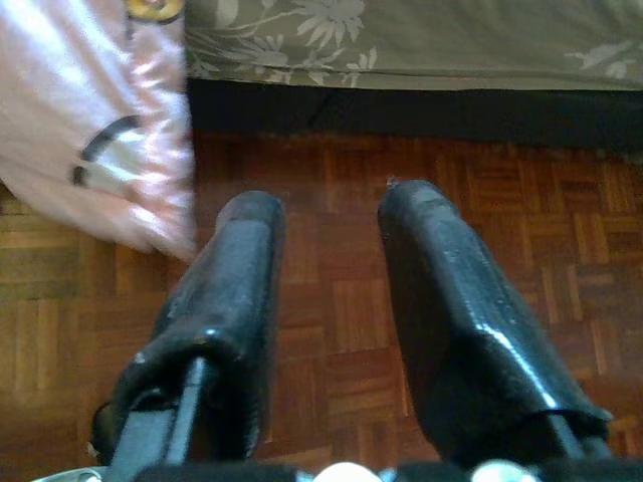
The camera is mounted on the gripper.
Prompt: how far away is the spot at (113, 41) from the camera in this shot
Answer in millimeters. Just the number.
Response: 384

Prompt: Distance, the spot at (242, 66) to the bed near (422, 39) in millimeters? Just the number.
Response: 238

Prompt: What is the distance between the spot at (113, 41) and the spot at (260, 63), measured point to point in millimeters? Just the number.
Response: 185

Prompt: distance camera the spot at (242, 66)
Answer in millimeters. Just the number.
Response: 516

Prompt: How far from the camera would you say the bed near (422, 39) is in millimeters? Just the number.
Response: 526

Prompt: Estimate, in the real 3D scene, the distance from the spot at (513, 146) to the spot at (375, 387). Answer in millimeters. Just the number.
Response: 662

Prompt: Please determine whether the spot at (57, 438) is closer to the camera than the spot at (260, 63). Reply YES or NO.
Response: NO

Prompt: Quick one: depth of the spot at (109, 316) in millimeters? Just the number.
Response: 650

